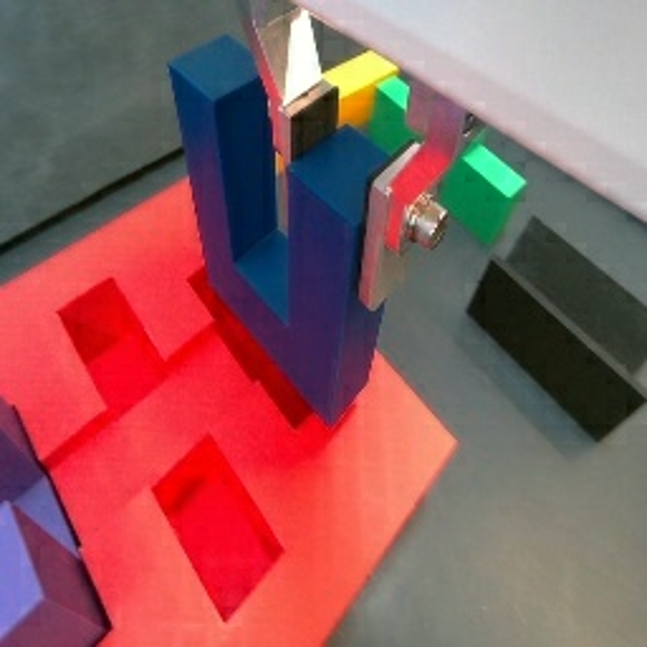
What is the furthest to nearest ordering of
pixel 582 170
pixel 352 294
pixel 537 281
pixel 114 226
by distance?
pixel 537 281 > pixel 114 226 > pixel 352 294 > pixel 582 170

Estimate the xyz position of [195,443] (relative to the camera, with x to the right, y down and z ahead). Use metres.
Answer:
(-0.064, 0.047, 0.212)

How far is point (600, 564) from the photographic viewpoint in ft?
0.812

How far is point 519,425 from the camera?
0.942 feet

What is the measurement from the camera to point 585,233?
39.5cm

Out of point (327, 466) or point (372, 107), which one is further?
point (372, 107)

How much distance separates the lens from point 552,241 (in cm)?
33.4

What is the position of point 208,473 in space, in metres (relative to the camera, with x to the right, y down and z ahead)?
(-0.064, 0.066, 0.237)

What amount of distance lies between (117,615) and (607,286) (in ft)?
1.213

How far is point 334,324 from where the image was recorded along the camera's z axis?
151mm

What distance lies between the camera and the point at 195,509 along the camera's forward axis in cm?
22.9

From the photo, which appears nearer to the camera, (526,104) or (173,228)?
(526,104)

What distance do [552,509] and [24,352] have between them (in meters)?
0.331

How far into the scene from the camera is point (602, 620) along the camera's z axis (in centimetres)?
23.3

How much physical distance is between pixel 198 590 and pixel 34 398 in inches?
4.58

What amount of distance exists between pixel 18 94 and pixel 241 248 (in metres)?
0.249

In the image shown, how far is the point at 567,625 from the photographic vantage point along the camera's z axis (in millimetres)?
229

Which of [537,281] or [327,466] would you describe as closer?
[327,466]

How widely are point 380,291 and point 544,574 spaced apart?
0.201 meters

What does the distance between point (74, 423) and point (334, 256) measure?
15.6 cm

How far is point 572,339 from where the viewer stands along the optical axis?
0.888ft

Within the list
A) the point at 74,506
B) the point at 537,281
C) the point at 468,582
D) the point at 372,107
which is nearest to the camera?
the point at 74,506

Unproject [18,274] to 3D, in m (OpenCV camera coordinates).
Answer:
(-0.231, -0.030, 0.305)
